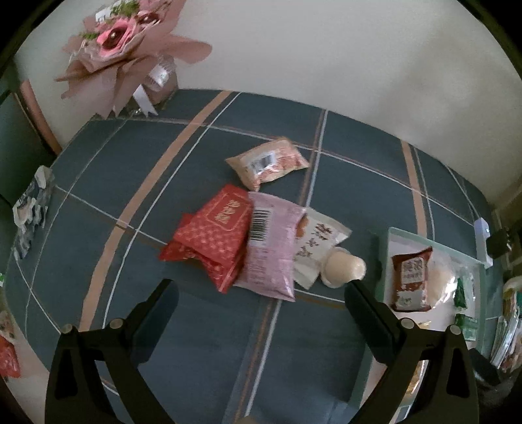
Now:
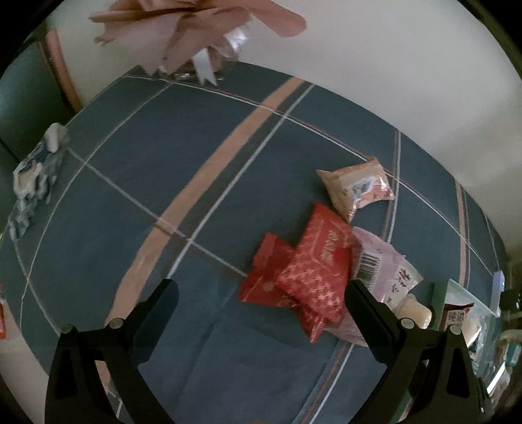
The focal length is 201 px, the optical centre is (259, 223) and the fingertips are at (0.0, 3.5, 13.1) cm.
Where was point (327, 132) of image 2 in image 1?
[244, 128]
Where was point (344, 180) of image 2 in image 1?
[244, 160]
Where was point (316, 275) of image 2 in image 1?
[208, 230]
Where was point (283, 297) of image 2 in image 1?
[185, 250]
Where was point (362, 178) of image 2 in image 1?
[261, 153]
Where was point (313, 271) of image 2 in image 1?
[205, 227]
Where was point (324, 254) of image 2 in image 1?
[219, 216]
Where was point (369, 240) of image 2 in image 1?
[264, 199]
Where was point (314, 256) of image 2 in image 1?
[208, 218]
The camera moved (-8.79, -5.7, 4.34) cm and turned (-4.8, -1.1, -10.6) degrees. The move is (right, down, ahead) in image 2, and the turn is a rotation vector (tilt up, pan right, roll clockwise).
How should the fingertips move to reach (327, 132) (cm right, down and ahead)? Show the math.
In image 1: (244, 128)
Lens distortion: too large to triangulate
Depth ~ 27.0 cm
Right of the camera ~ 10.2 cm
Down from the camera ~ -13.8 cm
Offset = (right, down, depth) - fingertips = (10.2, -13.8, 27.0) - (0.0, 3.5, 13.1) = (10.2, -17.3, 13.9) cm
Would closing now pinch that exact spot? no
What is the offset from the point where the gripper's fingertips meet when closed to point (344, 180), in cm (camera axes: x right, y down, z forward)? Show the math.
In image 1: (244, 160)
Lens distortion: too large to triangulate
Depth ~ 19.7 cm
Right of the camera ~ 9.0 cm
Down from the camera ~ -4.6 cm
Offset = (right, down, depth) - fingertips = (9.0, -4.6, 19.7) - (0.0, 3.5, 13.1) = (9.0, -8.1, 6.6) cm
Would closing now pinch that exact spot? no
